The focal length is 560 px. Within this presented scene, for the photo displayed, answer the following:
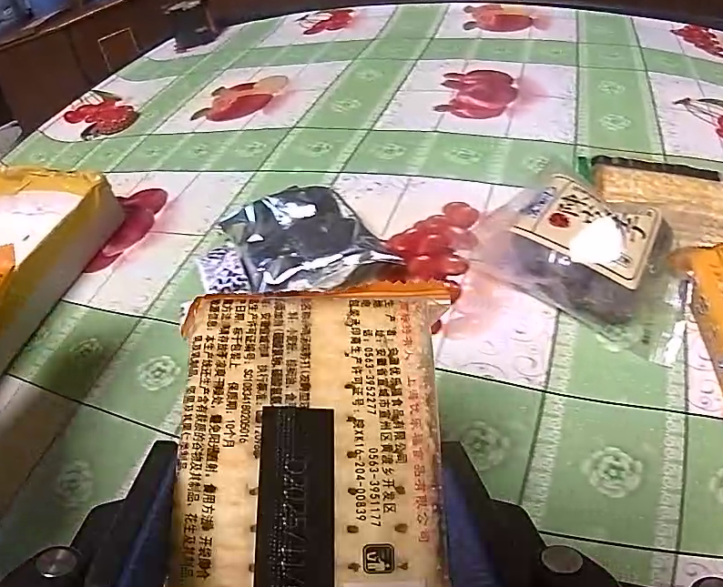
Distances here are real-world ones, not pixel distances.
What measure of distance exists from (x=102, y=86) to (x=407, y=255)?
0.477 meters

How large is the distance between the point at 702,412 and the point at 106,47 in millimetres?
1628

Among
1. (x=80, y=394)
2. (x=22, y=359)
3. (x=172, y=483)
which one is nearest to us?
(x=172, y=483)

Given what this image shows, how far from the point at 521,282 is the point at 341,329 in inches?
5.60

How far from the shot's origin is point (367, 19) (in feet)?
1.876

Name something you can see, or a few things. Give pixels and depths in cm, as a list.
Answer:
- cracker pack (302, 501): 10.0 cm

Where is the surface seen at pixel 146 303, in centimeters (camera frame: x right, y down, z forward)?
(-11.5, 0.5, 28.6)

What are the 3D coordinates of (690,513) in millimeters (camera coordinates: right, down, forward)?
(118, 75, 162)

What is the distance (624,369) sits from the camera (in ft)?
0.692

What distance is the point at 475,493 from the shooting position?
0.094 meters

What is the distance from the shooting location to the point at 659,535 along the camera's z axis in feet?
0.522

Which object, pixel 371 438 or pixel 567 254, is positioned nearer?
pixel 371 438

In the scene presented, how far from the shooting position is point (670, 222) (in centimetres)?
24.0

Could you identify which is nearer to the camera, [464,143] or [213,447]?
[213,447]

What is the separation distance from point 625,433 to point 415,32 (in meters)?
0.462

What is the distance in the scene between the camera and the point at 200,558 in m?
0.091

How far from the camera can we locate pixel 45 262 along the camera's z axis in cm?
28.4

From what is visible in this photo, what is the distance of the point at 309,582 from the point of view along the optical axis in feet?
0.296
